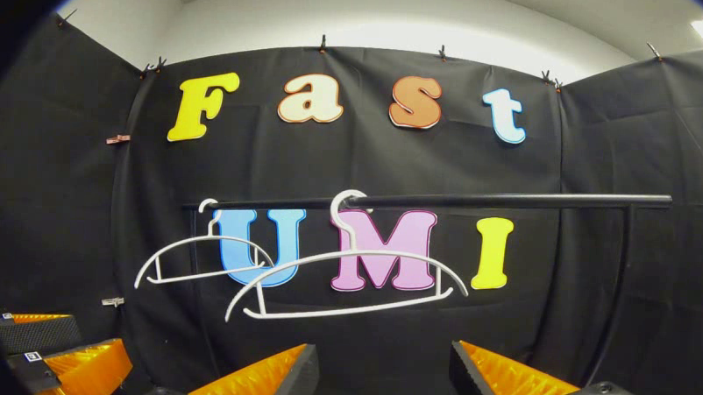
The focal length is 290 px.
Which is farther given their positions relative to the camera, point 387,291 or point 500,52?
point 500,52

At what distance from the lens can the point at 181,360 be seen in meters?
0.826

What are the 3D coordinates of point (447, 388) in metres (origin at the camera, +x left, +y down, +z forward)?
(-0.382, 0.906, 0.867)

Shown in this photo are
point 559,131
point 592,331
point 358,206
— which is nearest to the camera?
point 358,206

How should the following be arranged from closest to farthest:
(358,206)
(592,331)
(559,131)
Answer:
(358,206) < (592,331) < (559,131)

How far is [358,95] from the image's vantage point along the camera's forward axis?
38.91 inches

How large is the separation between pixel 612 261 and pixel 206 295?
152.6cm

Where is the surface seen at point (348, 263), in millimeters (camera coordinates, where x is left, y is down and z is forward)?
(12, 241, 889)

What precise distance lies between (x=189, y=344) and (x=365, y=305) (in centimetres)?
76.4

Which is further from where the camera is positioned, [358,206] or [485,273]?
[485,273]

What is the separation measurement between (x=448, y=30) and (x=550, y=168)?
0.934 metres

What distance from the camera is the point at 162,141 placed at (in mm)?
906

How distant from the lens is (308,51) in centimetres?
99.6

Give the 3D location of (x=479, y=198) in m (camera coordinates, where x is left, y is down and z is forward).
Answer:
(-0.147, -0.001, 0.302)

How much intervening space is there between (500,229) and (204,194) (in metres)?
1.085

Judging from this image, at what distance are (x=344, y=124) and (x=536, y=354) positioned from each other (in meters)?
1.364

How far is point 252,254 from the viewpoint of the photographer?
2.948 feet

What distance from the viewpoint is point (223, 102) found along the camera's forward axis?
3.077 ft

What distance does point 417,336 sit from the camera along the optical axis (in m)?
0.878

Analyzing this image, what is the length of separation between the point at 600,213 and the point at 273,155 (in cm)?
127.2

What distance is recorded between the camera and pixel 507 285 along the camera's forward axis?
0.913 m

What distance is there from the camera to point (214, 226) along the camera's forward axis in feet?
2.923
